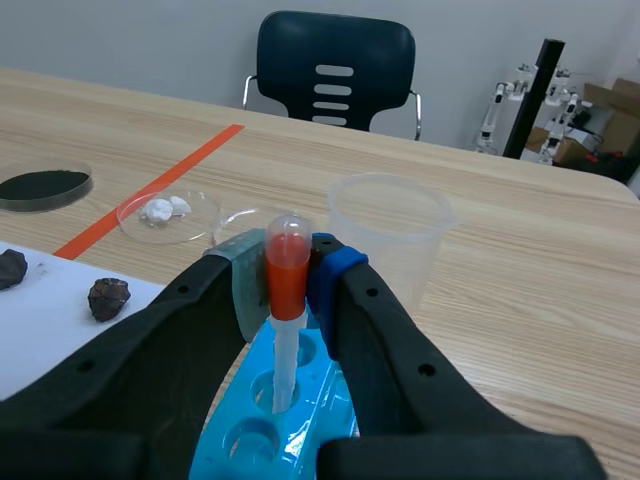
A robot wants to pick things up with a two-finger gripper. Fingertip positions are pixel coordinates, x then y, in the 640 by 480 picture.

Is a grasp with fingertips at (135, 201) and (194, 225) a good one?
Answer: Yes

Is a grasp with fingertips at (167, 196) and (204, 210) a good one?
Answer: No

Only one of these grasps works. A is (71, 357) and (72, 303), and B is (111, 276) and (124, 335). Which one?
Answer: B

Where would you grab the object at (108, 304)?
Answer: [[73, 318], [148, 293]]

